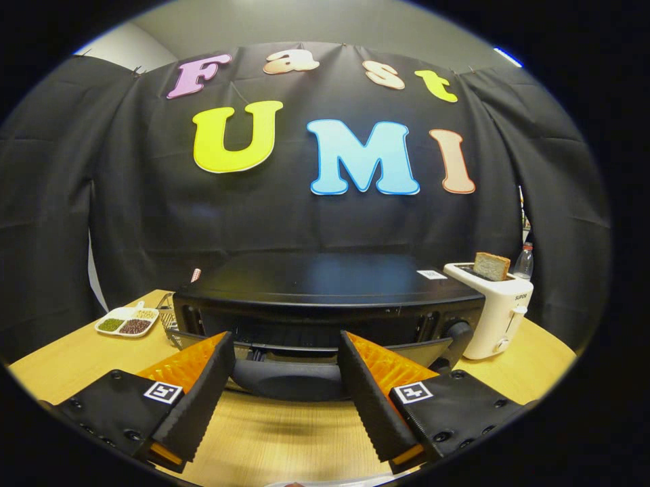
<question>depth of the point at (296, 357) relative to the point at (388, 370), how much more
Reply in plain English.</question>
<answer>Roughly 7.8 centimetres farther from the camera.</answer>
<question>depth of the point at (346, 226) relative to the point at (247, 285), how much more
Reply in plain English.</question>
<answer>Roughly 46.7 centimetres farther from the camera.</answer>
<question>Tell me the distance from the viewpoint to the point at (329, 210). Reply in plain English.</question>
<answer>It's 68.2 centimetres away.</answer>
